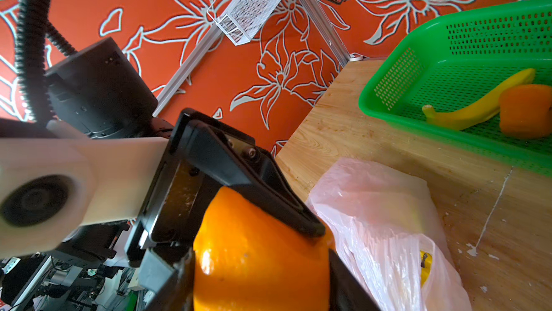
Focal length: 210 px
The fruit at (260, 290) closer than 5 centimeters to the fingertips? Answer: Yes.
